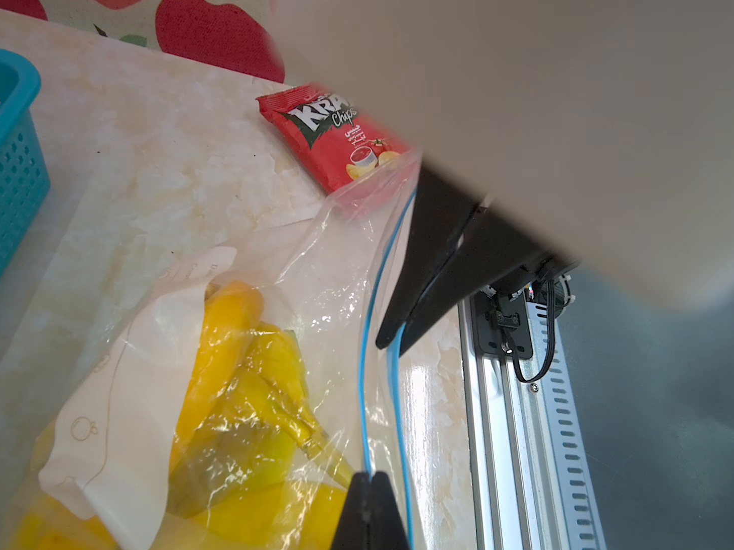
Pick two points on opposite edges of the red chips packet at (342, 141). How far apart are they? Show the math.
Physical span ≈ 14.9 cm
Edges: (296, 87), (368, 171)
Apparent span = √((368 - 296)² + (171 - 87)²) = 111 px
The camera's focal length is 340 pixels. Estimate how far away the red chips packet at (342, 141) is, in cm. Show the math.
Distance = focal length · physical span / apparent span = 340 · 14.9 / 111 = 45.6 cm
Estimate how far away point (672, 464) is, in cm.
38.7
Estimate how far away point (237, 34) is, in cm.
49.8
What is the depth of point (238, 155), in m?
0.421
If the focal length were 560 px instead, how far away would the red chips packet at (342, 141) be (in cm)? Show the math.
Distance = focal length · physical span / apparent span = 560 · 14.9 / 111 = 75.2 cm
